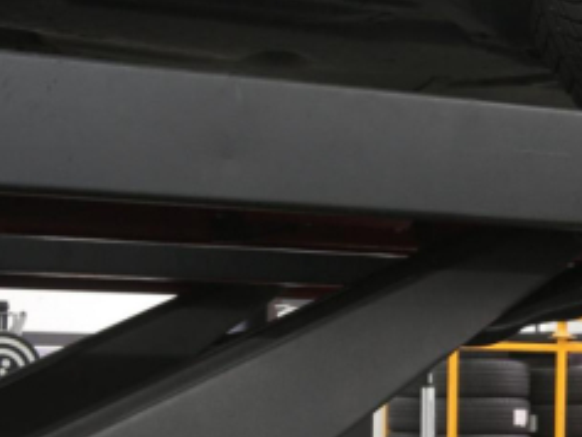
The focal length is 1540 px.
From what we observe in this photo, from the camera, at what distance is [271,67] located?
244 cm

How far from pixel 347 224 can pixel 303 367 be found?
646 mm

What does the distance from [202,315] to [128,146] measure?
104 centimetres

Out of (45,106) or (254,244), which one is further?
(254,244)

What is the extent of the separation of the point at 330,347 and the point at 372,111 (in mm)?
252

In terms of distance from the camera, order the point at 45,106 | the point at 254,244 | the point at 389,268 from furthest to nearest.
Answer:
1. the point at 254,244
2. the point at 389,268
3. the point at 45,106

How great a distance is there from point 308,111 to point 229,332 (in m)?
1.12

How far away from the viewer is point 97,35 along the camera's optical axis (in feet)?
7.20

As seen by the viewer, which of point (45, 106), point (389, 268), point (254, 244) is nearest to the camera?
point (45, 106)

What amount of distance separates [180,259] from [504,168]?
3.19 ft

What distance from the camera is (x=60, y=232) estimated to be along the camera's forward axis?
214cm

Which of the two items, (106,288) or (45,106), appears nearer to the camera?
(45,106)

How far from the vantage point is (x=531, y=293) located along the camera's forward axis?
1.67 metres

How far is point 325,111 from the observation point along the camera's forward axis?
1.47 m

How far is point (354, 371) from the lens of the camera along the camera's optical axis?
1.58 metres

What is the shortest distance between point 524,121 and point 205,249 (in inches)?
37.7

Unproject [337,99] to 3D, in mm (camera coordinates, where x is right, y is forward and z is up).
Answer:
(45, 1477, 113)

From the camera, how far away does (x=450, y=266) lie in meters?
1.64

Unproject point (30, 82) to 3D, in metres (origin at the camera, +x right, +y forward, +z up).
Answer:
(-0.22, 1.40, 0.12)

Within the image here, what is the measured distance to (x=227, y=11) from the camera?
6.77 feet

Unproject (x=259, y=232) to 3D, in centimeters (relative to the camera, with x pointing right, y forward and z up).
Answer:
(-4, 227, -2)

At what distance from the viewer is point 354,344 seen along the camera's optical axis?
158 cm
